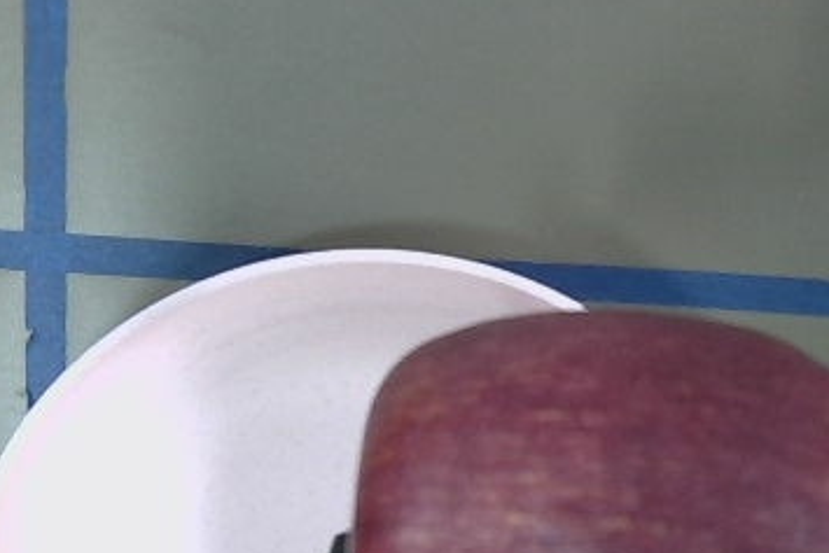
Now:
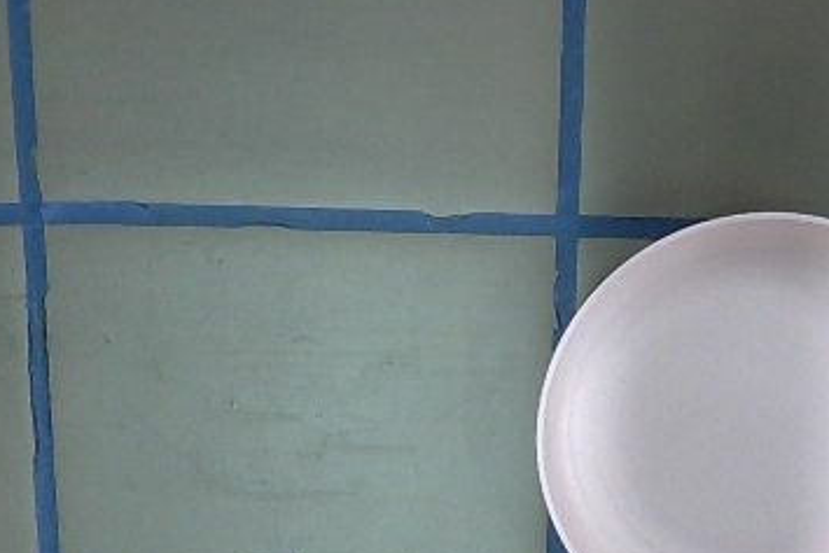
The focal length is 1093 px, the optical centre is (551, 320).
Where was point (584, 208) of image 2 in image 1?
[73, 225]
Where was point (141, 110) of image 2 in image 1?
out of view
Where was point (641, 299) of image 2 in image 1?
[170, 388]
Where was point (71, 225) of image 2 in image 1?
out of view
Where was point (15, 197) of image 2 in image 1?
out of view
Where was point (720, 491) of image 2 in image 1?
out of view
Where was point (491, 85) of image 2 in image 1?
out of view
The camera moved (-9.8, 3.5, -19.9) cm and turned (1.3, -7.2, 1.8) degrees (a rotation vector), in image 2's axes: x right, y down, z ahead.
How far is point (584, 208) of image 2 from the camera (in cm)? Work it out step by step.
In image 1: (73, 225)
Lens distortion: small
Without the rotation = (73, 225) rotated by (-1.3, 7.2, -1.8) degrees = (227, 266)
Disparity in x = 227 − 584 = -357 px
Pixels from centre = 227 − 551 = -324 px
Depth = (focal length × move right − pixels from centre × move ahead) ÷ disparity = (1093 × (-9.8) − (-324) × (-19.9)) ÷ (-357) = (-10711.4 − 6447.6) ÷ (-357) = -17159 ÷ (-357) = 48.1 cm
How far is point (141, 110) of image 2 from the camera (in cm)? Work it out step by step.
In image 1: out of view, so can't triangulate
Depth ≈ 48.0 cm
